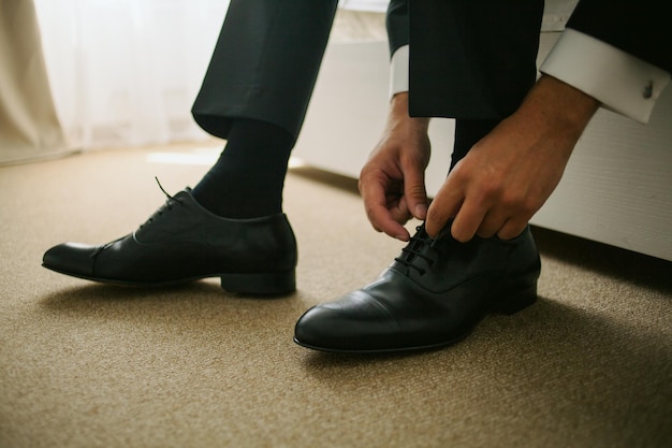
**Tell me the distance from the camera to the black sock at x=248, y=172. Measure in metres. Leave out the unit.**
0.991

**What is the depth value of the shoe toe cap at x=347, y=324? Measure in metres. Leave out the unit.**
0.834

**Estimate the camera's range to the shoe on floor at x=190, y=250. Measure in metres. Leave out the unit.**
0.999

**Which would the camera see as farther away: the white shirt cuff at x=398, y=71 or point x=431, y=0?**
white shirt cuff at x=398, y=71

**The shoe sole at x=227, y=282 is less than 2 m from camera, true? Answer yes or no.**
yes

**depth from camera for point x=101, y=360
Measure in metres. Leave out the unit.**
0.854

**How far from the camera would you say point x=296, y=92 is? Measure in metres. Leave out the unit.**
0.990

**Let me know the depth of point x=227, y=326. Measure in metres. Leave out the unit.**
0.932

